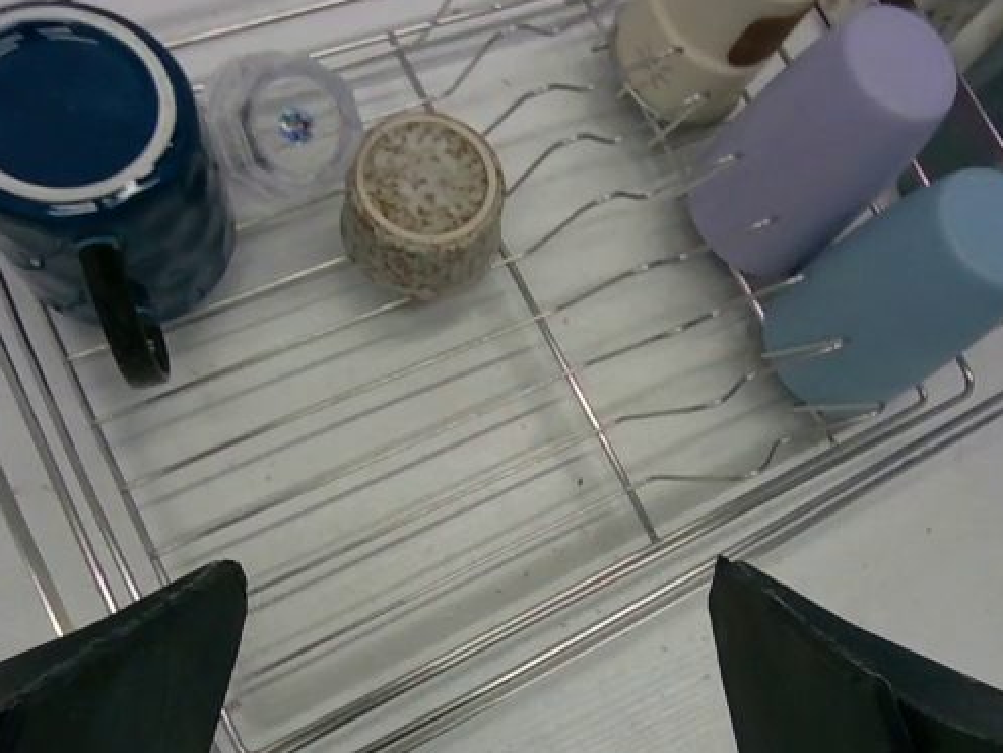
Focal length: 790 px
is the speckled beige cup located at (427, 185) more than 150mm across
No

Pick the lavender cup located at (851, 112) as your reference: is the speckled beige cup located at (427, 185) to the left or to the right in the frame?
left

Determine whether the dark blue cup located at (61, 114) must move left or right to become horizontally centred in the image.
right

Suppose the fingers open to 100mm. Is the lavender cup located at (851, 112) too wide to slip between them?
No

